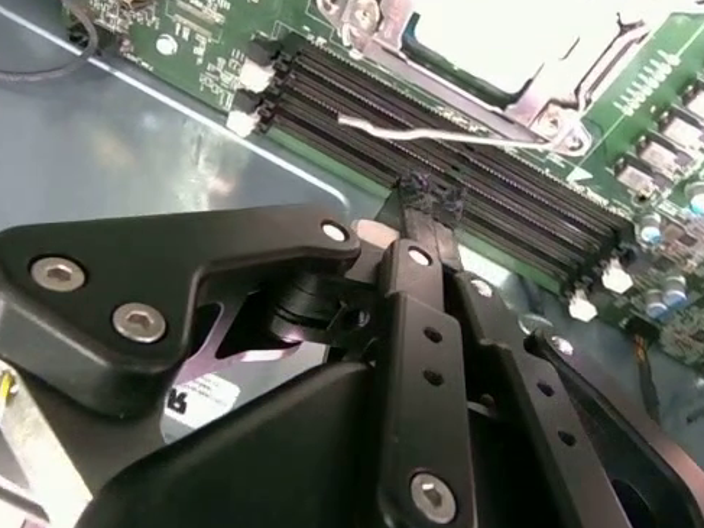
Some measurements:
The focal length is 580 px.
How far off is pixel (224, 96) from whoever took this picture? Around 22.4cm.
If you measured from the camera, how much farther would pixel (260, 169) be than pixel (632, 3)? Around 6.9cm.
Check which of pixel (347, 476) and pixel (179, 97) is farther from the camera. Pixel (179, 97).
